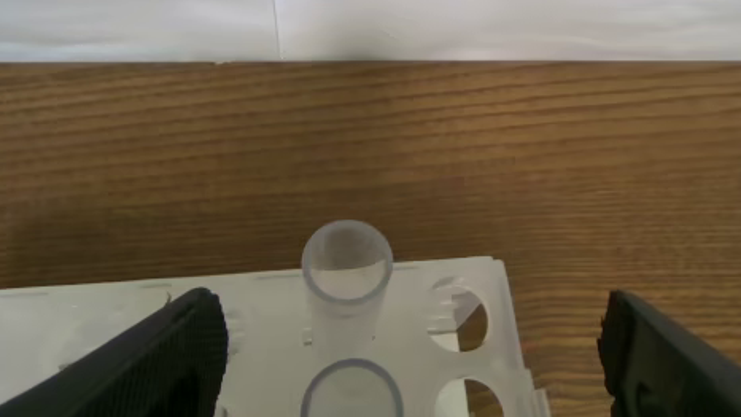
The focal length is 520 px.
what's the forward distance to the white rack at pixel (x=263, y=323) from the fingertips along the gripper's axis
approx. 1.6 cm
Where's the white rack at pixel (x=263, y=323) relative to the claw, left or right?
left
